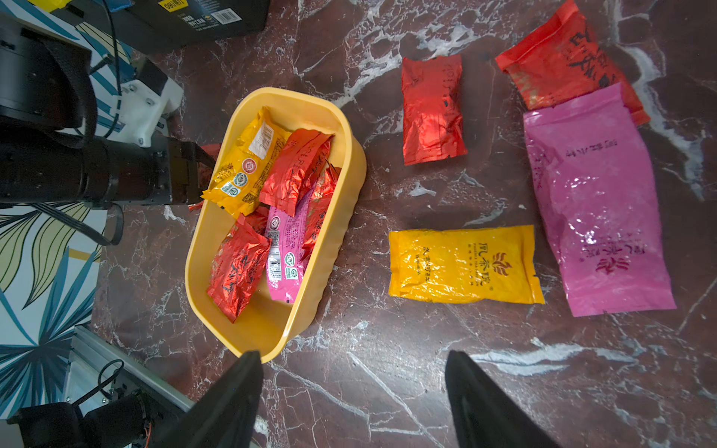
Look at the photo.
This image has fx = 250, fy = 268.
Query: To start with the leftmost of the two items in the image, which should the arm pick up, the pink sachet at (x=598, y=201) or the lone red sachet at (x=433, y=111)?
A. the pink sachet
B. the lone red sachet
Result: B
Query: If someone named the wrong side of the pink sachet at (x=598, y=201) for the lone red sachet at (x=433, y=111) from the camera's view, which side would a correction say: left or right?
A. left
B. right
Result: A
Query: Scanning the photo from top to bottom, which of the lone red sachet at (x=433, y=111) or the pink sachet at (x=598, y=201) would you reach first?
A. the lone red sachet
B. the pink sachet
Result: A
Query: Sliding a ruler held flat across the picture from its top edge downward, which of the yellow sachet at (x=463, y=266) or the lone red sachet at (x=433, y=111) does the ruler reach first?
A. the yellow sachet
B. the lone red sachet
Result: B
